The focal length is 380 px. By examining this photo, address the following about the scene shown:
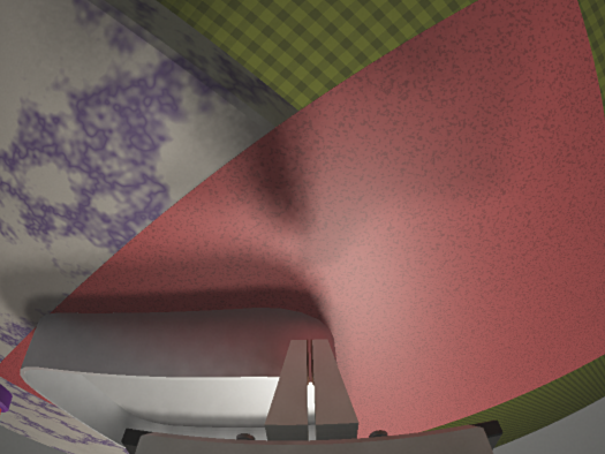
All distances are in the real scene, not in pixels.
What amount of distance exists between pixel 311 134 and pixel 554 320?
7.91 inches

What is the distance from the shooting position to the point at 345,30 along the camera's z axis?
66.9 centimetres

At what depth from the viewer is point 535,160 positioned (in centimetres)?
11.7

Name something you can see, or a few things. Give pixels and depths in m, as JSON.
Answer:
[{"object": "tray", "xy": [168, 357], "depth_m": 0.155}]

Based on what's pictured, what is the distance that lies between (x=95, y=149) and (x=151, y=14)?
4.8cm

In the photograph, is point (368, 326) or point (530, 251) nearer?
point (530, 251)

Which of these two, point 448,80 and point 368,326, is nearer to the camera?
point 448,80

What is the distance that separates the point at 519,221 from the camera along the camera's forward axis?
0.452 ft

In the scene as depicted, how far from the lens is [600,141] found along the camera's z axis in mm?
110

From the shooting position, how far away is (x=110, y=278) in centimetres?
15.7

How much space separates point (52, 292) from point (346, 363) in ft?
0.557

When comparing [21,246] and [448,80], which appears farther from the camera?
[21,246]

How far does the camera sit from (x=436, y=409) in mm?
289

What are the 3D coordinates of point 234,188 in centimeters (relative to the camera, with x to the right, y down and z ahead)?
(-2.3, -1.3, 12.5)

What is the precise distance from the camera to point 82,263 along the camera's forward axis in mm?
150

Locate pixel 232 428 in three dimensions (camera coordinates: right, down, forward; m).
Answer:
(-0.062, 0.173, 0.291)

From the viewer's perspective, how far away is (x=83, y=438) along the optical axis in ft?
1.275

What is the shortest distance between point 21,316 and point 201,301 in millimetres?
131
